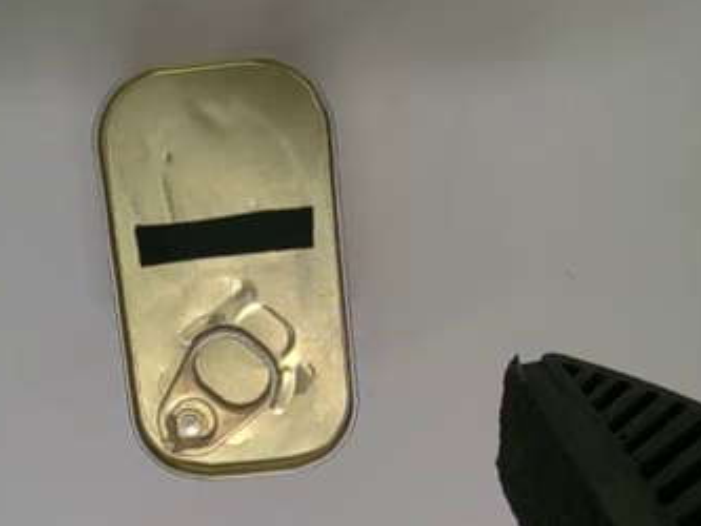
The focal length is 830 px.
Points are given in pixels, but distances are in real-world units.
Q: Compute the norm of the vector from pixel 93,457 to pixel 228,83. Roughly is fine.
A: 12 centimetres
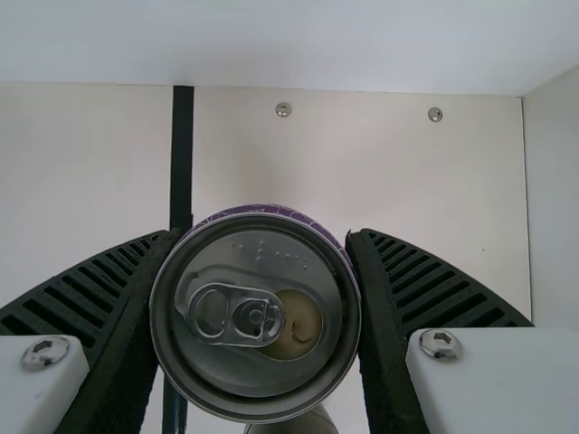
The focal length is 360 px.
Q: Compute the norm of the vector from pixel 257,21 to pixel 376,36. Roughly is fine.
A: 8 centimetres
